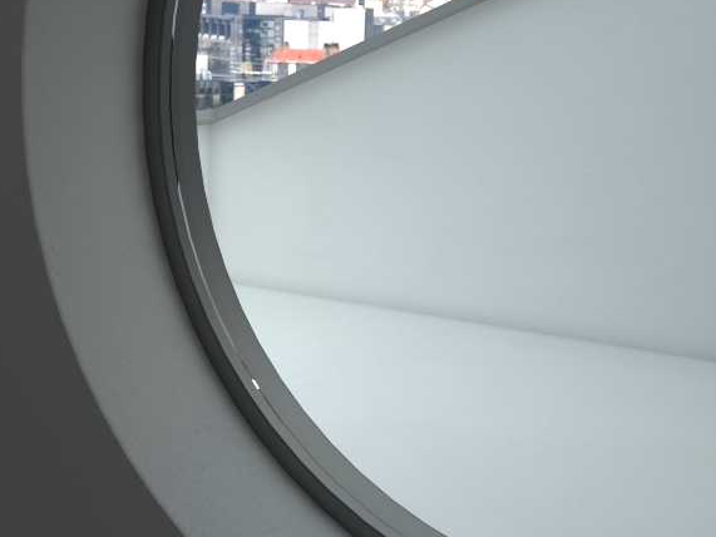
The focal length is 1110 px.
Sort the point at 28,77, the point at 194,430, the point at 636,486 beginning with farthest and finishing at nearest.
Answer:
the point at 636,486 > the point at 194,430 > the point at 28,77

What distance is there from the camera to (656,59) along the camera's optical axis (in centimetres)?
2075

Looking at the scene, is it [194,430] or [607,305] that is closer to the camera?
[194,430]

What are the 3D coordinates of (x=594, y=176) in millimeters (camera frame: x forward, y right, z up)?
(21260, 4480, 1745)

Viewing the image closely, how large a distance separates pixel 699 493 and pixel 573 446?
2.22 meters

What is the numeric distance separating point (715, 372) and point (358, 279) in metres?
6.86

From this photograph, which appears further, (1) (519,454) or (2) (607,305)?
(2) (607,305)

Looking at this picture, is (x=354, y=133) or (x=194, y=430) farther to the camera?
(x=354, y=133)

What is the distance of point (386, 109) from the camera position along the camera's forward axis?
2180 cm

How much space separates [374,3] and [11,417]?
103 ft

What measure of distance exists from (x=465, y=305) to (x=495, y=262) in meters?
1.01

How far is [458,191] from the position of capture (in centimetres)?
2177

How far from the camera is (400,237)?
2193 centimetres

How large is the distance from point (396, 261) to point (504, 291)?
2.17 meters

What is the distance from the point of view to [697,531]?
18761 mm

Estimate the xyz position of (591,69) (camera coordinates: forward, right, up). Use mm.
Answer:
(21090, 4372, 3733)

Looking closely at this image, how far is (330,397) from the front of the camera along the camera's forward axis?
2054 cm

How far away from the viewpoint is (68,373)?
157cm

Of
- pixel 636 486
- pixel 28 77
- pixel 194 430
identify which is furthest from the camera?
pixel 636 486

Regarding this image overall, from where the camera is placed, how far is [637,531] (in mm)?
18943

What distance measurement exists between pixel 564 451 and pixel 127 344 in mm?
18942

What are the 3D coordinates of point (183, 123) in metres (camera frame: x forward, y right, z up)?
(18.90, -2.98, 2.48)

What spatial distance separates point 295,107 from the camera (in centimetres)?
2189
